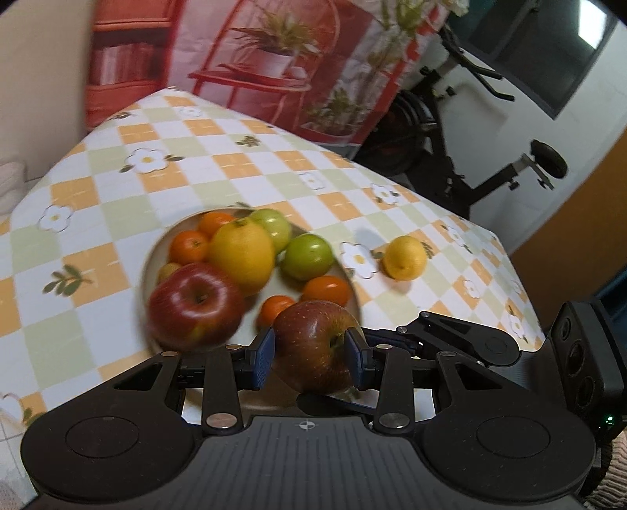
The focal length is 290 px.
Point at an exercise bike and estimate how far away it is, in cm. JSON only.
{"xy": [395, 149], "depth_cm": 137.3}
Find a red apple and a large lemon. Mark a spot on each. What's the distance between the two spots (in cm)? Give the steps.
Red apple: pixel (194, 308), depth ≈ 16.9 cm
Large lemon: pixel (240, 248), depth ≈ 21.1 cm
Gap across the image ≈ 4.3 cm
Depth gap = 21.1 − 16.9 = 4.2 cm
Straight-line distance = √(gap across the image² + depth gap²) = √(4.3² + 4.2²) = 6.0 cm
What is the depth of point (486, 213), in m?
1.377
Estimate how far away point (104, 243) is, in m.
0.225
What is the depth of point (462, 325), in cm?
20.0
